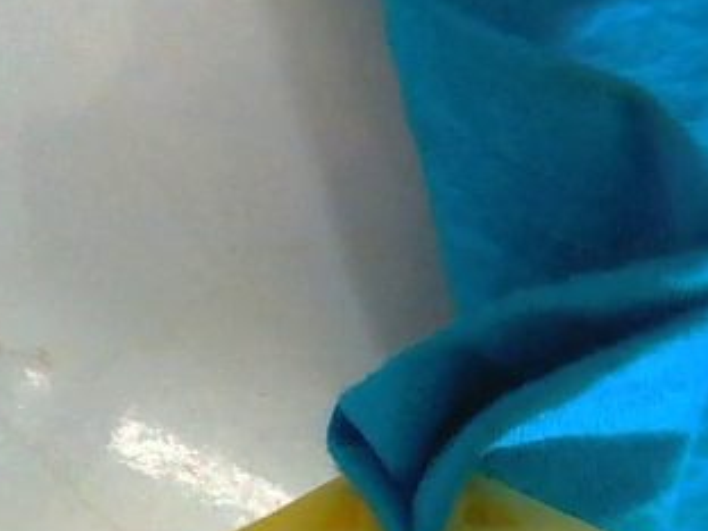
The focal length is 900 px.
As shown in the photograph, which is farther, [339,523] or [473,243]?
[473,243]

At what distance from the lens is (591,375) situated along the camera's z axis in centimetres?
9.1

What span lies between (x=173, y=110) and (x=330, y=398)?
40mm

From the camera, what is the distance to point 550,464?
0.096 meters

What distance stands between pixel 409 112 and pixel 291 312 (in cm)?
2.8

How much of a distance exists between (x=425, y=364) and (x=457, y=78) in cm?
3.1

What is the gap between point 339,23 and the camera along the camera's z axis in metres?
0.096

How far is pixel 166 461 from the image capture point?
113 mm

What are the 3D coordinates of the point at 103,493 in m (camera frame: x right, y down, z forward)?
(-0.031, 0.028, 0.114)

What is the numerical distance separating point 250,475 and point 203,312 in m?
0.023

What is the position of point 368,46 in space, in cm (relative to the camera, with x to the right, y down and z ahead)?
(0.2, -2.4, 9.7)

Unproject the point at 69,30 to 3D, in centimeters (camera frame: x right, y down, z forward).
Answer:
(-3.0, -2.5, 9.3)

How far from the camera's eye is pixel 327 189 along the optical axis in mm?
103

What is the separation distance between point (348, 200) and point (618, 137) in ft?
0.103

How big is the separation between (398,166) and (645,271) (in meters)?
0.030

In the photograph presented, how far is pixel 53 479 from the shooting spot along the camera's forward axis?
0.112 metres

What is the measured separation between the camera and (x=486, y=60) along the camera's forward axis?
0.094 meters

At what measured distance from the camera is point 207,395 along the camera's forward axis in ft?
0.363

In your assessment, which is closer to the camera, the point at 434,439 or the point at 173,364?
the point at 434,439

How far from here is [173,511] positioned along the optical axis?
0.116 m
